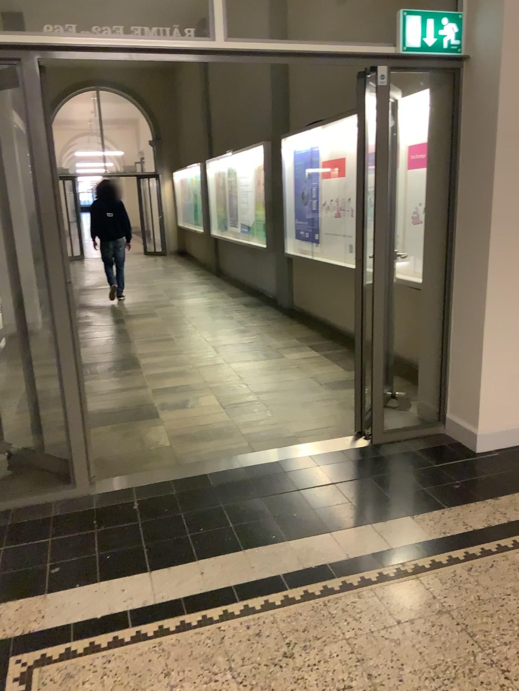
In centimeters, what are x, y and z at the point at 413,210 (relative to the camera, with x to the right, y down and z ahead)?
(98, -80, 362)

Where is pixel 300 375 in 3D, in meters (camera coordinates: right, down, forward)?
(0.35, 0.31, 4.82)

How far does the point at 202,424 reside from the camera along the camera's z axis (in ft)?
12.7

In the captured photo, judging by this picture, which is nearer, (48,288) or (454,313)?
(48,288)

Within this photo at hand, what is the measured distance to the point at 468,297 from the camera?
320 cm

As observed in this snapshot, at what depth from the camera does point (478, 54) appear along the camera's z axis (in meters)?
2.93

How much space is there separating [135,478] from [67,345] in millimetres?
839

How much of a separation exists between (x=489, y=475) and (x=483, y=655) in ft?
4.13

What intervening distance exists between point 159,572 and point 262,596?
449 millimetres

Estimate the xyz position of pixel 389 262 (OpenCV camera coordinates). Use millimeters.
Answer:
(730, -425, 3203)

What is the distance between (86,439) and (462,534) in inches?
90.4

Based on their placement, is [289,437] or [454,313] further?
[289,437]

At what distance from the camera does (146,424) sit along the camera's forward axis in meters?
3.90

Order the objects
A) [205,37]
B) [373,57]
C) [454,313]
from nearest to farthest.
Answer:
[205,37], [373,57], [454,313]

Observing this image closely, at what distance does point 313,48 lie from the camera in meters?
2.86

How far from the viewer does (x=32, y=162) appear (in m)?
2.62

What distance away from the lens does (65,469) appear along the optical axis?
323cm

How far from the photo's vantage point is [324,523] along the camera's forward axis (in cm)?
265

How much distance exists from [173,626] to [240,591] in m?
0.29

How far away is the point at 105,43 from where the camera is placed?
101 inches

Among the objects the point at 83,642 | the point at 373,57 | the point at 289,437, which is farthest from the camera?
the point at 289,437

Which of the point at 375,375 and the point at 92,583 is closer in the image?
the point at 92,583

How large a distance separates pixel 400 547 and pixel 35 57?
267 cm
